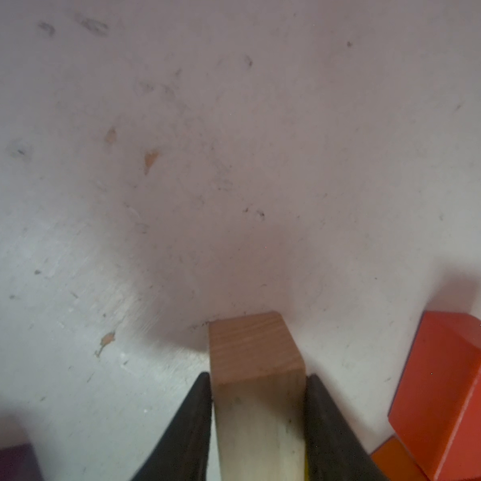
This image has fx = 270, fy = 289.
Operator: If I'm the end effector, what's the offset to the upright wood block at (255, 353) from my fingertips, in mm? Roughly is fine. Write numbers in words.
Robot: Zero millimetres to the right, then sixteen millimetres up, then zero millimetres forward.
